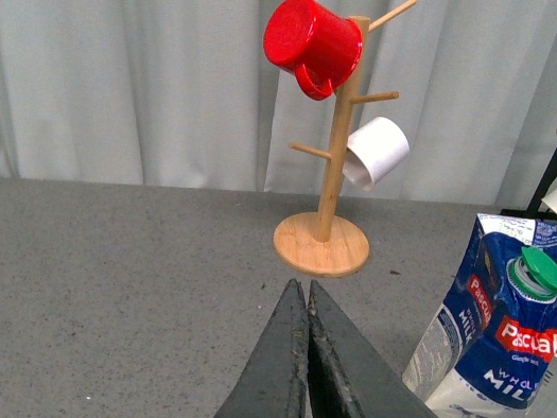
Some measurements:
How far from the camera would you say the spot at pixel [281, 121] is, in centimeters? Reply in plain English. The distance between the lens and the spot at pixel [281, 121] is 61.6 centimeters.
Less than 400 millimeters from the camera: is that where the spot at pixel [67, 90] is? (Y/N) N
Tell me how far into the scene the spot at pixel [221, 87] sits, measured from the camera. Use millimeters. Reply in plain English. The camera sees the spot at pixel [221, 87] at a depth of 602 millimeters.
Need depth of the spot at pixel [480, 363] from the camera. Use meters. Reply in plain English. The depth of the spot at pixel [480, 363] is 0.278 meters.
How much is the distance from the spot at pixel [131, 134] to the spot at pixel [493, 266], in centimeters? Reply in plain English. Measured point to point, the spot at pixel [131, 134] and the spot at pixel [493, 266] are 53.8 centimeters apart.
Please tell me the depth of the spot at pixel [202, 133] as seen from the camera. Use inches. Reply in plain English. Looking through the camera, the spot at pixel [202, 133] is about 25.3 inches away.
